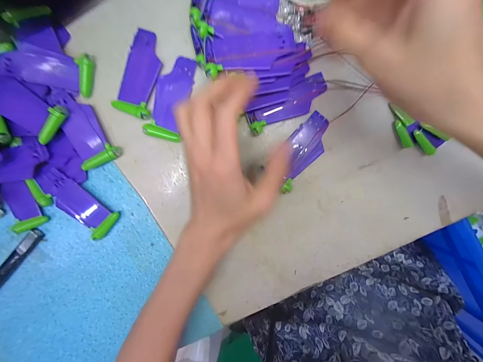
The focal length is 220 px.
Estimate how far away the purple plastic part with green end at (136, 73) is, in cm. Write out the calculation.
Endpoints: (155, 34), (127, 114)
True size ~ 9.2 cm
Size in pixels = sqrt((155 - 127)**2 + (114 - 34)**2) = 85 px
Distance from the camera = focal length * true size / size in pixels = 220 * 9.2 / 85 = 23.8 cm
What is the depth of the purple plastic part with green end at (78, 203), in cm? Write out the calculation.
Endpoints: (36, 176), (111, 229)
True size ~ 10.7 cm
Size in pixels = sqrt((111 - 36)**2 + (229 - 176)**2) = 92 px
Distance from the camera = focal length * true size / size in pixels = 220 * 10.7 / 92 = 25.6 cm
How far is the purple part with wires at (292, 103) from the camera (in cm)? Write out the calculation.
Endpoints: (250, 129), (326, 84)
True size ~ 9.5 cm
Size in pixels = sqrt((326 - 250)**2 + (129 - 84)**2) = 88 px
Distance from the camera = focal length * true size / size in pixels = 220 * 9.5 / 88 = 23.8 cm
